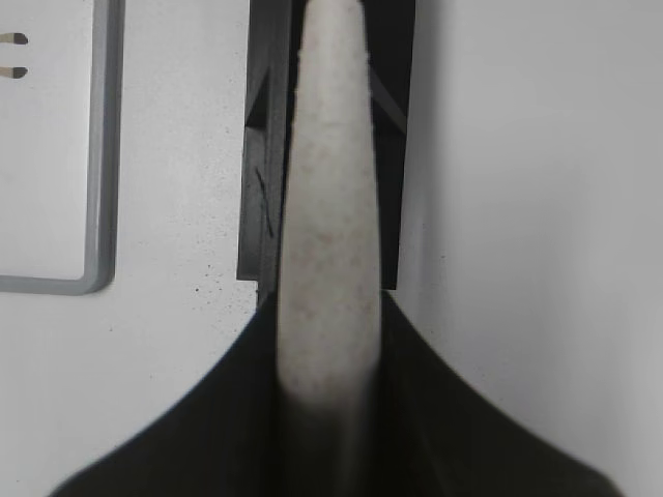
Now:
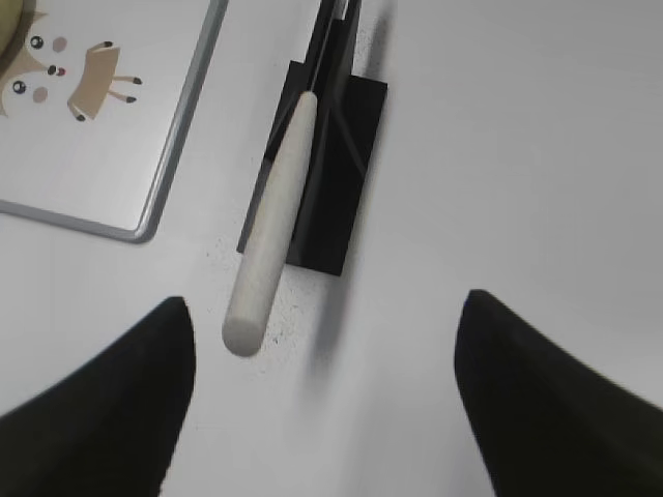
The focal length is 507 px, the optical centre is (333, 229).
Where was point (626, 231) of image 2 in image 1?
out of view
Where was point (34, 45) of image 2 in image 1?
out of view
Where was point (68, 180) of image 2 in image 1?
out of view
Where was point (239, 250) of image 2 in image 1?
[241, 276]
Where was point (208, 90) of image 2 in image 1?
[135, 32]
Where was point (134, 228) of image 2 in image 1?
[81, 277]
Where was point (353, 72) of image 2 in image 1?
out of view
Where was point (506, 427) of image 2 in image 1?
on the gripper
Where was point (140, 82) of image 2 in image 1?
[26, 43]
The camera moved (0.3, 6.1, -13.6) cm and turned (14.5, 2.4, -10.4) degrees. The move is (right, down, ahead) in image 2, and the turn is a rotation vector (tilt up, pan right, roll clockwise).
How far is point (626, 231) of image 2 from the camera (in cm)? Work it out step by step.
Same point in image 1: out of view, so can't triangulate
Depth by eye ≈ 38.6 cm
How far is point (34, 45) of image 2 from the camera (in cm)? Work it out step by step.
Same point in image 1: out of view, so can't triangulate
Depth by eye ≈ 39.5 cm
